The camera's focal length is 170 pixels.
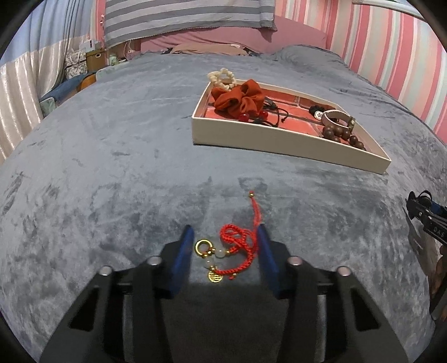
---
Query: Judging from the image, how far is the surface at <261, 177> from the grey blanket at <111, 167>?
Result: 16.4 cm
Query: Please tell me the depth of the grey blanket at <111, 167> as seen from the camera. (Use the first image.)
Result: 16.4 cm
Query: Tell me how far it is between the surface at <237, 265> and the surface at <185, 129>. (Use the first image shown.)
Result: 18.6 cm
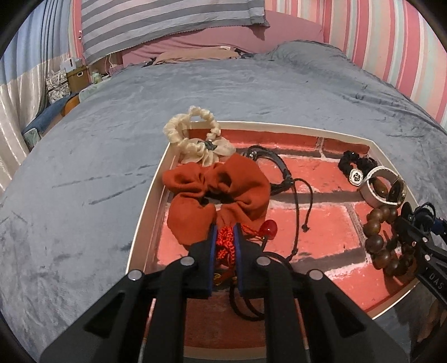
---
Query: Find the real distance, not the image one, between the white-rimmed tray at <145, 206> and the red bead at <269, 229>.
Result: 10.0 cm
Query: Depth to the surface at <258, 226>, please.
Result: 13.2 cm
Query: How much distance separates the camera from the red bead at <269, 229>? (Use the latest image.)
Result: 13.4 cm
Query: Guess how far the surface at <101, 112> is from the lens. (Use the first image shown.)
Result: 27.2 cm
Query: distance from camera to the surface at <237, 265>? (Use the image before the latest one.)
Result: 10.8 cm
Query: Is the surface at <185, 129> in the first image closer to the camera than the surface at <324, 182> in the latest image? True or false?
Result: false
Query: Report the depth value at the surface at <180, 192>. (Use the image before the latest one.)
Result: 14.9 cm
